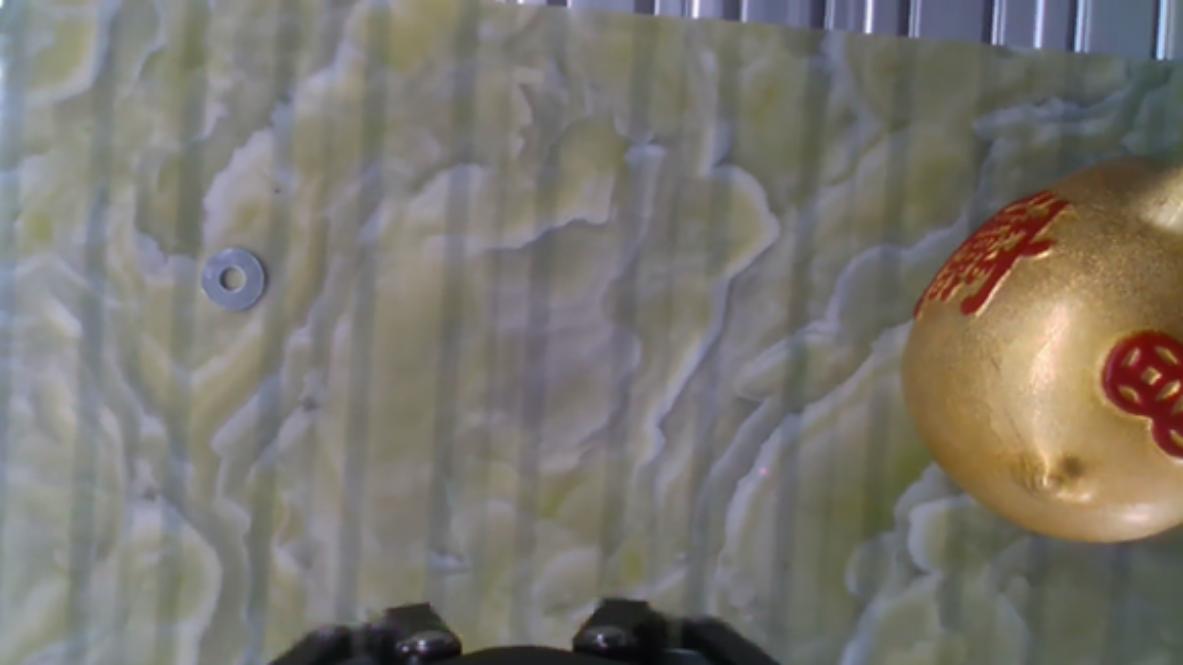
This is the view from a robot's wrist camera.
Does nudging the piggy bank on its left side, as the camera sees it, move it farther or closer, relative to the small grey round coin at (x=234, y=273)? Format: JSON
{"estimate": "farther"}
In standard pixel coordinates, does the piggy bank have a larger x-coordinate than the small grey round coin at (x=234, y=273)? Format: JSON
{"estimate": "yes"}
